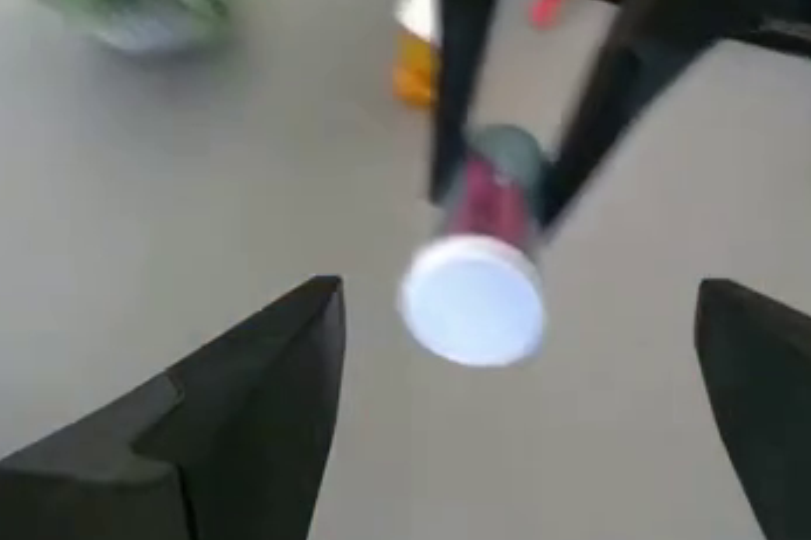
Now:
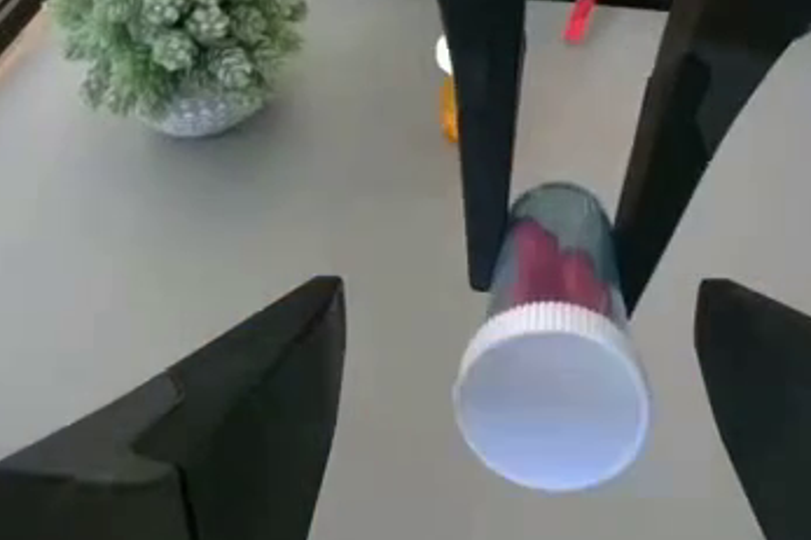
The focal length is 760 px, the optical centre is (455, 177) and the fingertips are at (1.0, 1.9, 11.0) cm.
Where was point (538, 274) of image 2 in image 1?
[482, 210]
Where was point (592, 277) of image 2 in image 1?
[521, 214]
